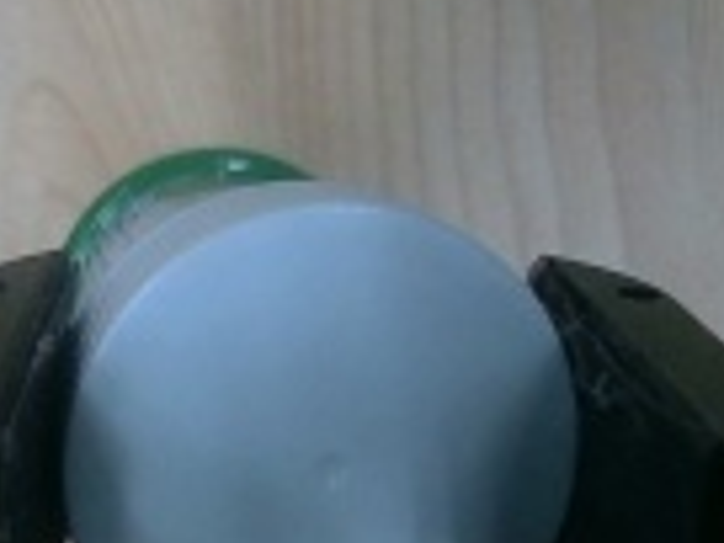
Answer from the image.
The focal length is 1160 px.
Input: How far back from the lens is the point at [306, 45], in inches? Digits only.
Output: 8.8
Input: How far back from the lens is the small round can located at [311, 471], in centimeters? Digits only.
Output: 8.7
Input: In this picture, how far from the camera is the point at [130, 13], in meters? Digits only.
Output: 0.215
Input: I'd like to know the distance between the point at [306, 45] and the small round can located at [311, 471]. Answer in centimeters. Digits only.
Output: 15.0
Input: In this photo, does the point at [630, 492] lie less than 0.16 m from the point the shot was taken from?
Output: Yes.
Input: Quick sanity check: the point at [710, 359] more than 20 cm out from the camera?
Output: No.
